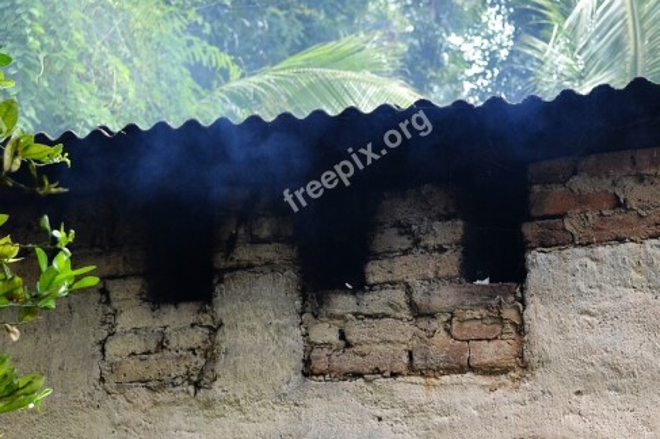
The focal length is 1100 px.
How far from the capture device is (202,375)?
13.5ft

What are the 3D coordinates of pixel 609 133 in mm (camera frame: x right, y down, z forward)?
(985, -304, 3833)

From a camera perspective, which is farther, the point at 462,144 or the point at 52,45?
the point at 52,45

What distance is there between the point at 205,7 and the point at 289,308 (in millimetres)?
13003

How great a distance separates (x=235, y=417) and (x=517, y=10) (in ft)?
47.6

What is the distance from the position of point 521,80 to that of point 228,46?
467cm

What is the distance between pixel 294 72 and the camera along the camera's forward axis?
12648 mm

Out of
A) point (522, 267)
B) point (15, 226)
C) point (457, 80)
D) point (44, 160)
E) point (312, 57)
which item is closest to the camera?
point (44, 160)

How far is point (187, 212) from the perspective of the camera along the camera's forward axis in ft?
14.3

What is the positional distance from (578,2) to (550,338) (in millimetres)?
8412

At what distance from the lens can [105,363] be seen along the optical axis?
4.27 meters

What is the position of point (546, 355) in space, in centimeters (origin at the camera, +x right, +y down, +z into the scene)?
(73, 46, 367)

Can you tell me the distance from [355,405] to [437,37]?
48.4 feet

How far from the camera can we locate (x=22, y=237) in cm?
461

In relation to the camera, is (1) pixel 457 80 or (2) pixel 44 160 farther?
(1) pixel 457 80

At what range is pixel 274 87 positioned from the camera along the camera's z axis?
42.3ft

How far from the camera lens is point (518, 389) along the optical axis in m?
3.67

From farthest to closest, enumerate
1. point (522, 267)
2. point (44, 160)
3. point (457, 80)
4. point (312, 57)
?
point (457, 80) > point (312, 57) > point (522, 267) > point (44, 160)

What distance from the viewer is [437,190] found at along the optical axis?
4065 mm

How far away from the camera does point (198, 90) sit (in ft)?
51.0

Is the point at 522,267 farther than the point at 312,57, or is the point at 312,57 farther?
the point at 312,57

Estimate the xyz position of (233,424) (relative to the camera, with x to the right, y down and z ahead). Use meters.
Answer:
(-0.34, 0.74, 4.00)

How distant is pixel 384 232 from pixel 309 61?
897cm
